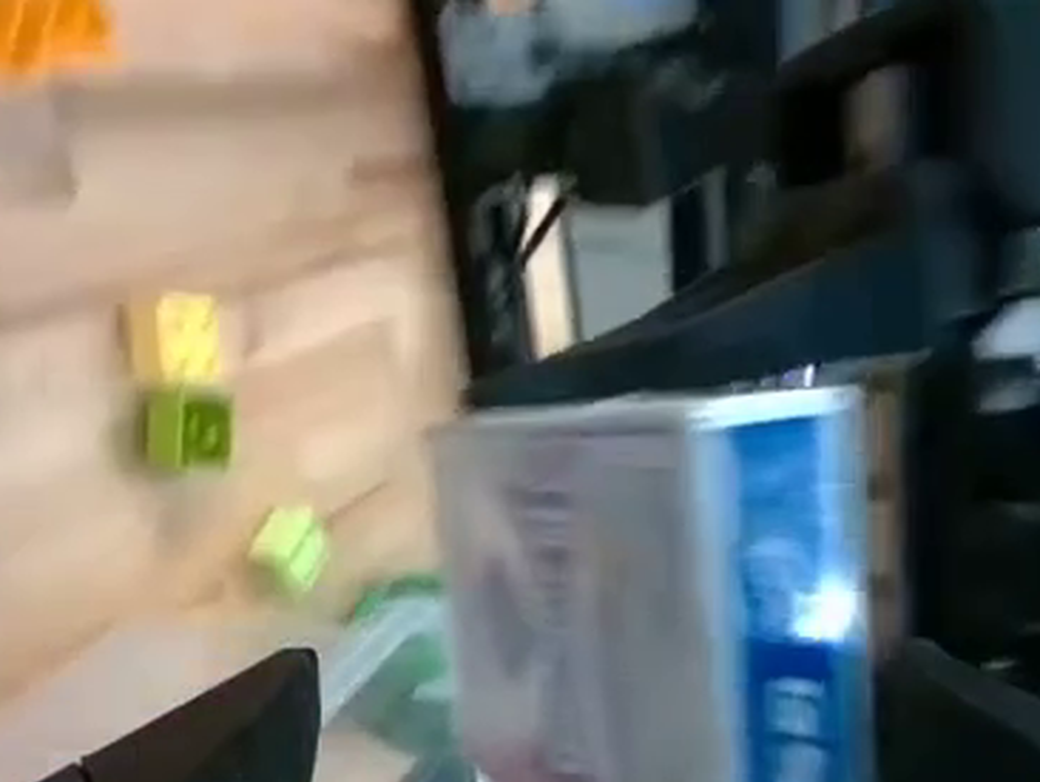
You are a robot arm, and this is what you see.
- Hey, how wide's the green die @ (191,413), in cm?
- Somewhere near 3.5 centimetres.
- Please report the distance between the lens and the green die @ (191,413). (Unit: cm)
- Somewhere near 39.1 centimetres.
